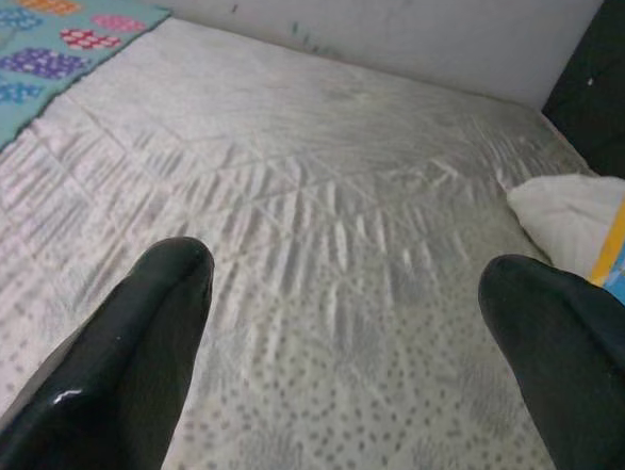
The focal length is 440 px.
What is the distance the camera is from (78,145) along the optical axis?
70.1cm

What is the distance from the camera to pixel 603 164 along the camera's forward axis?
1.122 m

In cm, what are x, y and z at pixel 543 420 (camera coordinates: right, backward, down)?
(4.3, -7.9, 3.5)

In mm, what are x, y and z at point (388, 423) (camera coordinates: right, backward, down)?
(77, -434, 193)

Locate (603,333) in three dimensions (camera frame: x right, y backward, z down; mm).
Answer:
(45, -66, 15)

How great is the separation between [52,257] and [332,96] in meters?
0.813

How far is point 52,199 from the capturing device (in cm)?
59.0

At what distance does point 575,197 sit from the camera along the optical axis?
0.717m

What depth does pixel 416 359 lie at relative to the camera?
0.507 metres

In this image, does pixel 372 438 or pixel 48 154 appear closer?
pixel 372 438

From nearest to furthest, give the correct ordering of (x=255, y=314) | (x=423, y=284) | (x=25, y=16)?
(x=255, y=314), (x=423, y=284), (x=25, y=16)

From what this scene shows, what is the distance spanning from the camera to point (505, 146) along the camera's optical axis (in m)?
1.131

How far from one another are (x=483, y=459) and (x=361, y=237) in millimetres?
348

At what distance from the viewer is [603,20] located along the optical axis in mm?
1213

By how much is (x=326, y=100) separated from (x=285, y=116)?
18.0 centimetres

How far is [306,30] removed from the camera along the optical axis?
53.52 inches

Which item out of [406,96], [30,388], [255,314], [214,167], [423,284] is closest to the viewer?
[30,388]

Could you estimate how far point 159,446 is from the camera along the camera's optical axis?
0.247 ft

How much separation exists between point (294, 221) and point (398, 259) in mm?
170

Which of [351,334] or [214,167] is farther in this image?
[214,167]

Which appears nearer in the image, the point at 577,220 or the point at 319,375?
the point at 319,375

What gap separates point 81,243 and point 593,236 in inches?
28.29

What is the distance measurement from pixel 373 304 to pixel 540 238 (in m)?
0.375
